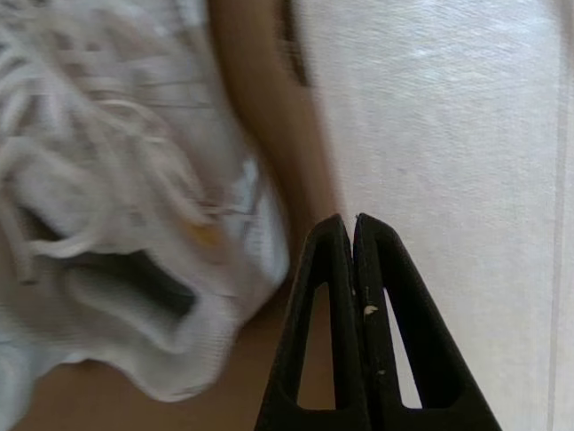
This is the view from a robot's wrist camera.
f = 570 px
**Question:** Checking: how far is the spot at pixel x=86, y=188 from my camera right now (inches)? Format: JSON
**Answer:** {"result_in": 8.8}

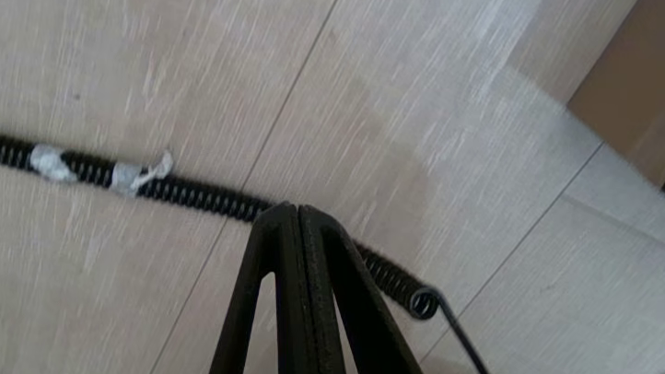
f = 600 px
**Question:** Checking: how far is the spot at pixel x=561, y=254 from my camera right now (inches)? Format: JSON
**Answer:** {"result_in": 18.7}

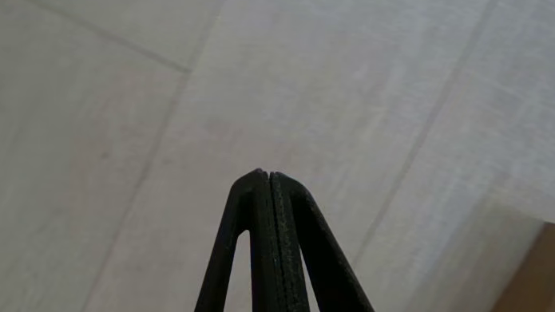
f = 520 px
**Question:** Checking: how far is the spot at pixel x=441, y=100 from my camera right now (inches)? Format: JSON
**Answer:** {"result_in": 17.9}

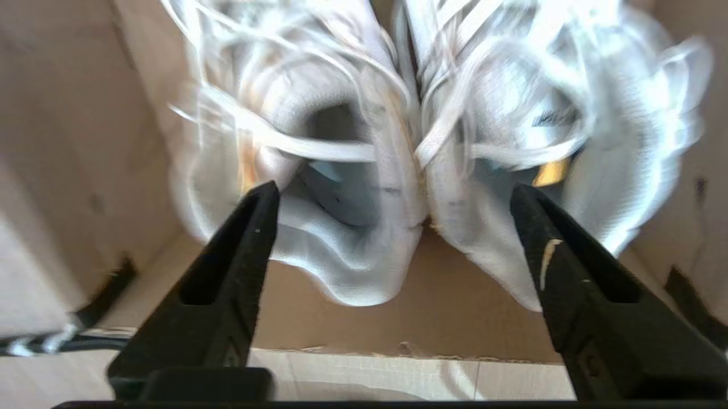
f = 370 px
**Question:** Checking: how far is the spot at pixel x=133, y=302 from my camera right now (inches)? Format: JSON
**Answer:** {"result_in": 8.7}

